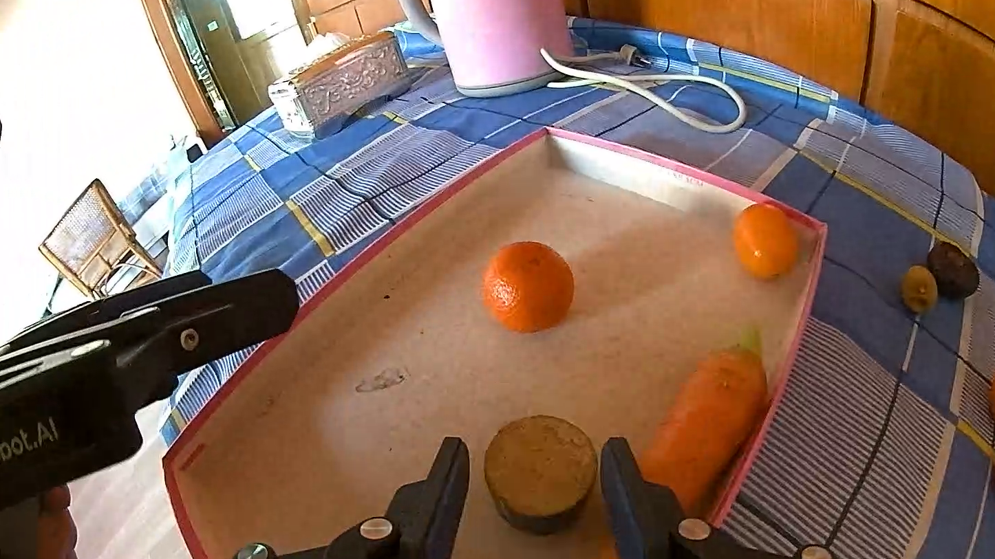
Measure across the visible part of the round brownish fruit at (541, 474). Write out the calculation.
True size ~ 3.5 cm
Endpoints: (486, 449), (587, 495)
Size in pixels = sqrt((587 - 486)**2 + (495 - 449)**2) = 111 px
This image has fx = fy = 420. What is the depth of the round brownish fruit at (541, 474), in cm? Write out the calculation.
Depth = focal length * true size / size in pixels = 420 * 3.5 / 111 = 13.2 cm
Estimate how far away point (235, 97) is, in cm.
274.7
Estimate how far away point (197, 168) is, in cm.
59.4
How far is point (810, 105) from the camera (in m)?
0.327
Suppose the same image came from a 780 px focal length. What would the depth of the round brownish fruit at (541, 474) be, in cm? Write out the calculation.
Depth = focal length * true size / size in pixels = 780 * 3.5 / 111 = 24.6 cm
